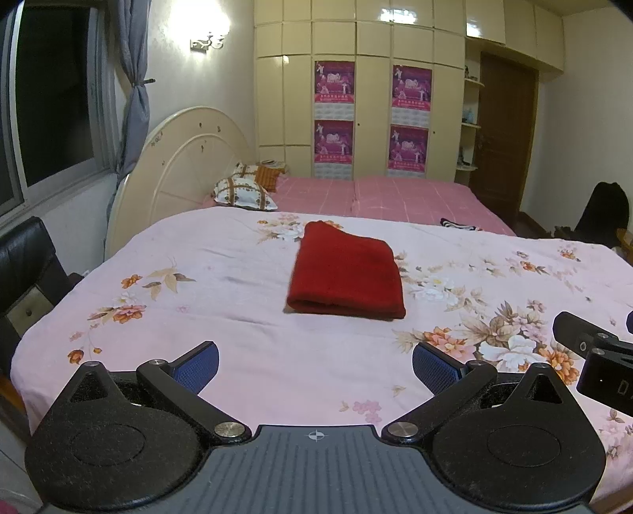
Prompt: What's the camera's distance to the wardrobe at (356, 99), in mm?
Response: 2550 millimetres

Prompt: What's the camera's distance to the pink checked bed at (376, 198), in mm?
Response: 1824 millimetres

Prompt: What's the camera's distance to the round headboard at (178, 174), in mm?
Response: 1541 millimetres

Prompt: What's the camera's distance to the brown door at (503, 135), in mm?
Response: 2837 millimetres

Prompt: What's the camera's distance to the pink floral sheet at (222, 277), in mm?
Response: 644 millimetres

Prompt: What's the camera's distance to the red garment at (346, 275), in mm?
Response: 592 millimetres

